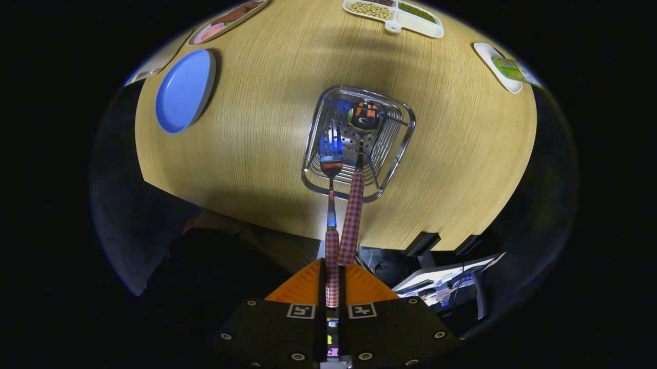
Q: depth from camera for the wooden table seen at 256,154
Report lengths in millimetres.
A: 240 mm
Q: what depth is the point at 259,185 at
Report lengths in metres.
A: 0.276 m
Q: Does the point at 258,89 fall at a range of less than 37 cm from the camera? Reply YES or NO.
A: YES
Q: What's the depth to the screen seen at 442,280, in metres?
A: 0.428 m
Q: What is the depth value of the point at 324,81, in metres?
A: 0.168 m
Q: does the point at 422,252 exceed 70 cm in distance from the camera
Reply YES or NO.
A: NO
